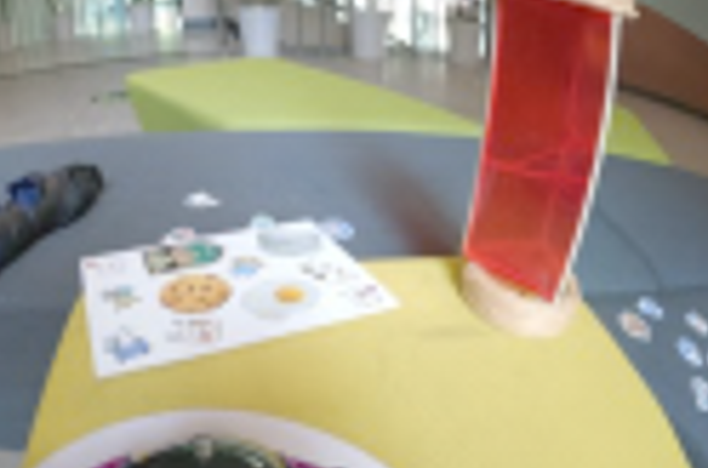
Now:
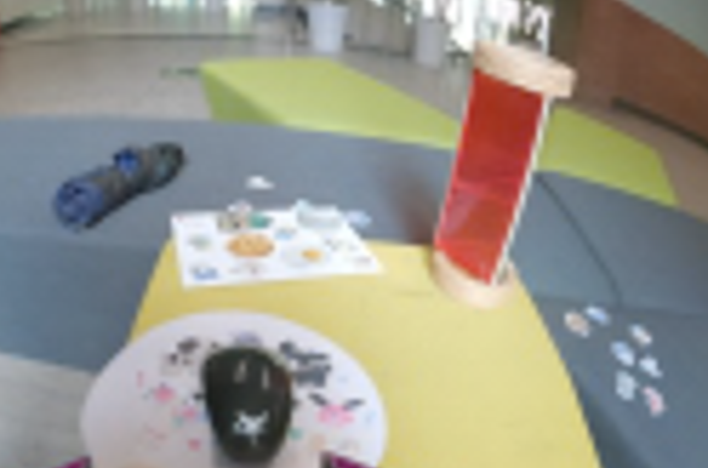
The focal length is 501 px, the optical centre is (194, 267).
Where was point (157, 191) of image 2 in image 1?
[69, 226]
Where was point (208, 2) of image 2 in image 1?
[136, 25]
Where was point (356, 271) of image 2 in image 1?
[360, 310]
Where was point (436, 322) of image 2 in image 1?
[492, 373]
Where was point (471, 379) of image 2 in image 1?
[559, 456]
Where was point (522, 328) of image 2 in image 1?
[596, 354]
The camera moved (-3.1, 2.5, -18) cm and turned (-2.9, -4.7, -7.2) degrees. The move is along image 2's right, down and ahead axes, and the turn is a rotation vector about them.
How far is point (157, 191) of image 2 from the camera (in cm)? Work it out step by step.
In image 1: (69, 226)
Lens distortion: small
Corrected for the turn = (69, 226) rotated by (2.9, 4.7, 7.2) degrees = (119, 189)
Disparity in x = 119 - 157 = -38 px
Pixels from centre = 119 - 194 = -75 px
Depth = (focal length * move right - pixels from centre * move ahead) / disparity = (501 * (-3.1) - (-75) * (-18)) / (-38) = (-1553.1 - 1350) / (-38) = -2903.1 / (-38) = 76.4 cm
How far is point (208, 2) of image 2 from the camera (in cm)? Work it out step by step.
In image 1: (136, 25)
Lens distortion: too large to triangulate
Estimated depth ≈ 550.4 cm
